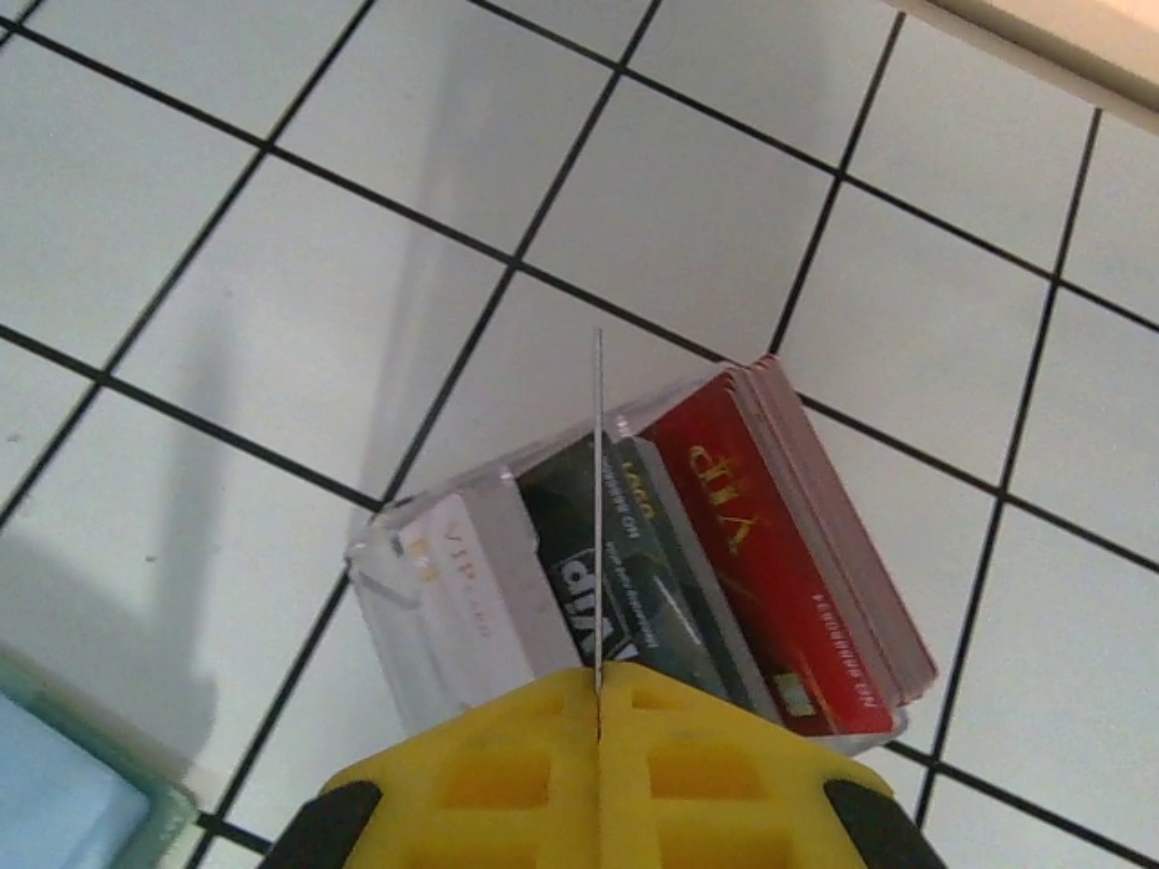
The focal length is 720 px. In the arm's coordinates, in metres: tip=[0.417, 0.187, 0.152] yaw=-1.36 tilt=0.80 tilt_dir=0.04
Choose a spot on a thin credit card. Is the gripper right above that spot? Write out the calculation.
Thin credit card: at (565, 515)
Spot straight below the gripper: (522, 691)
Gap right in the image ≈ 0.007 m
Gap up in the image ≈ 0.044 m
Image right, in the arm's axes = (cos(yaw), sin(yaw)) = (cos(-1.36), sin(-1.36)) = (0.209, -0.978)
Image up, in the arm's axes = (-sin(yaw), cos(yaw)) = (0.978, 0.209)
Move = gap right × image right + gap up × image up = 0.007 × (0.209, -0.978) + 0.044 × (0.978, 0.209) = (0.044, 0.002) m
Target = tip + move = (0.417, 0.187) + (0.044, 0.002) = (0.461, 0.189) m
Length of the move = √(0.044² + 0.002²) = 0.044 m
Lined up (within 0.02 m)? 0.044 ≥ 0.02, so no
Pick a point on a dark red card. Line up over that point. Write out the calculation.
Dark red card: at (783, 545)
Spot straight below the gripper: (522, 691)
Gap right in the image ≈ 0.056 m
Gap up in the image ≈ 0.032 m
Image right, in the arm's axes = (cos(yaw), sin(yaw)) = (cos(-1.36), sin(-1.36)) = (0.209, -0.978)
Image up, in the arm's axes = (-sin(yaw), cos(yaw)) = (0.978, 0.209)
Move = gap right × image right + gap up × image up = 0.056 × (0.209, -0.978) + 0.032 × (0.978, 0.209) = (0.043, -0.048) m
Target = tip + move = (0.417, 0.187) + (0.043, -0.048) = (0.460, 0.139) m
Length of the move = √(0.043² + (-0.048)²) = 0.064 m
Lined up already (within 0.02 m)? 0.064 ≥ 0.02, so no
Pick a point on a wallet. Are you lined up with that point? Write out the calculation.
Wallet: at (64, 801)
Spot straight below the gripper: (522, 691)
Gap right in the image ≈ -0.126 m
Gap up in the image ≈ -0.026 m
Image right, in the arm's axes = (cos(yaw), sin(yaw)) = (cos(-1.36), sin(-1.36)) = (0.209, -0.978)
Image up, in the arm's axes = (-sin(yaw), cos(yaw)) = (0.978, 0.209)
Move = gap right × image right + gap up × image up = -0.126 × (0.209, -0.978) + (-0.026) × (0.978, 0.209) = (-0.052, 0.118) m
Target = tip + move = (0.417, 0.187) + (-0.052, 0.118) = (0.365, 0.305) m
Length of the move = √((-0.052)² + 0.118²) = 0.129 m
Lined up (within 0.02 m)? 0.129 ≥ 0.02, so no
